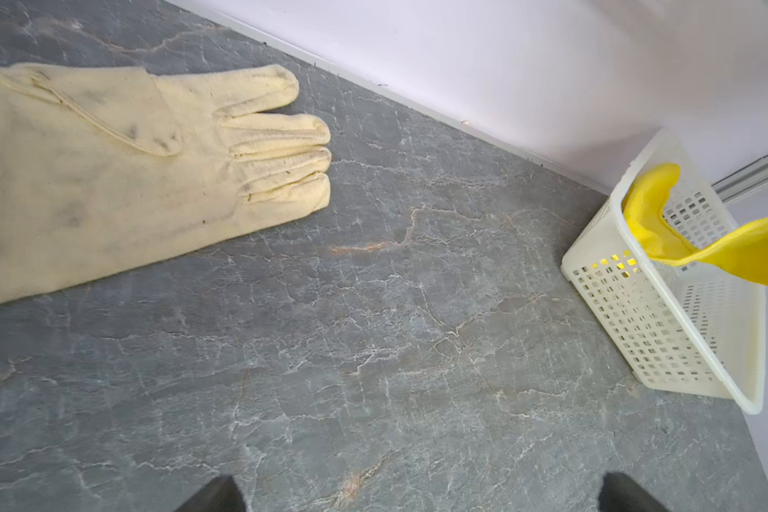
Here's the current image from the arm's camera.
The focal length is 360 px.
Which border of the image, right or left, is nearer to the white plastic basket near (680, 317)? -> right
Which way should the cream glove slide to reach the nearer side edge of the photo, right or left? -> left
